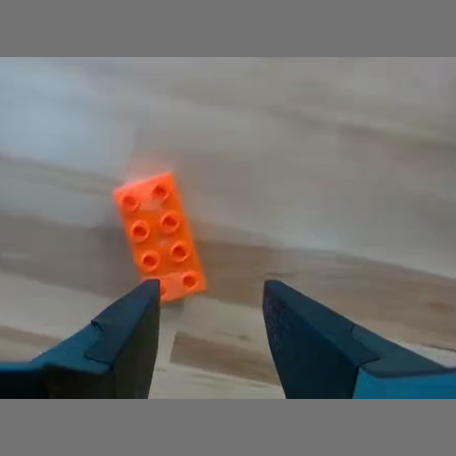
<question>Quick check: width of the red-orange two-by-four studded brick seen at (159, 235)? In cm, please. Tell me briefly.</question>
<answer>3.1 centimeters wide.</answer>
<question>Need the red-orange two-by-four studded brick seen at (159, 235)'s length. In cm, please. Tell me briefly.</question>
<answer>About 6.3 centimeters, I think.</answer>
